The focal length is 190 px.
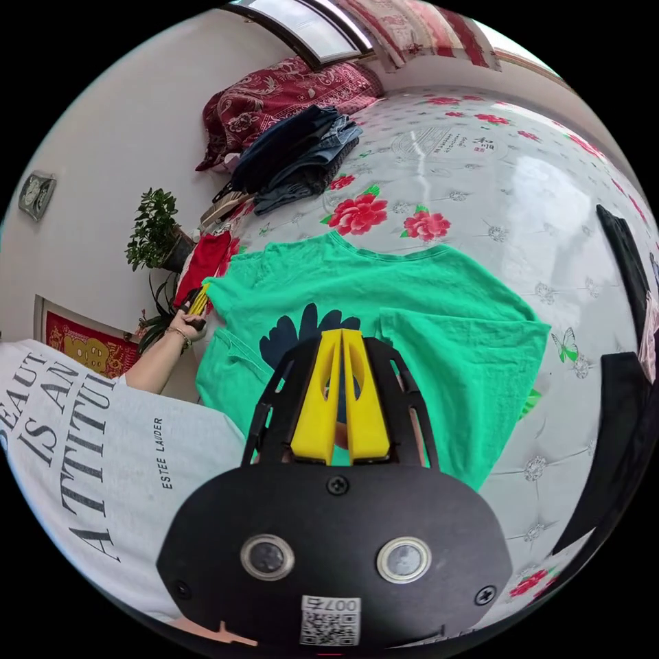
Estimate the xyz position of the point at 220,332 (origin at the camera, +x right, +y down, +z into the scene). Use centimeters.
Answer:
(-32.7, -1.6, 51.7)

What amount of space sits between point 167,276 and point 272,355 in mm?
1502

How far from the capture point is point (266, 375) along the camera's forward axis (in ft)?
1.279

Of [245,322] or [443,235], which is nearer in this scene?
[443,235]

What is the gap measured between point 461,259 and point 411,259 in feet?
0.292

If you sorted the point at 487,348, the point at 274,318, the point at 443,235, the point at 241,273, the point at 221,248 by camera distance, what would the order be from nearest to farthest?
1. the point at 487,348
2. the point at 443,235
3. the point at 274,318
4. the point at 241,273
5. the point at 221,248

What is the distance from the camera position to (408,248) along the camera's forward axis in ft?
1.080

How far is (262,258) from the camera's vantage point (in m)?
0.530

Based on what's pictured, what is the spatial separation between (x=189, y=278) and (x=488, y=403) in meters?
1.100

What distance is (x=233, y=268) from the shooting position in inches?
24.38

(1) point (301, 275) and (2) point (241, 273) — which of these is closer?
(1) point (301, 275)

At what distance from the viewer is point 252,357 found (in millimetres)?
430

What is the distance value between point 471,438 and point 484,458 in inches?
1.45

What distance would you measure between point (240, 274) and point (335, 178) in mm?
461

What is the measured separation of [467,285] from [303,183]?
0.604 m

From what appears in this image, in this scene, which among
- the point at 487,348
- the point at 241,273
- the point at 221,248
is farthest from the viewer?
the point at 221,248

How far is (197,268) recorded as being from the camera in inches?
29.05

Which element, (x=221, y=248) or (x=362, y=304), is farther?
(x=221, y=248)

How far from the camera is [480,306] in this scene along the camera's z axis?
0.778 ft

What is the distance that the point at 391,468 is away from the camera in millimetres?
48

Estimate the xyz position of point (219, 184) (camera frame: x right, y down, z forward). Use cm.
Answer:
(-89.3, -121.9, 109.3)

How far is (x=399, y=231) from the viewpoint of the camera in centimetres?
35.0

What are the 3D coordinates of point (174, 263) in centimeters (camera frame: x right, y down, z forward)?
(-90.7, -42.7, 85.2)
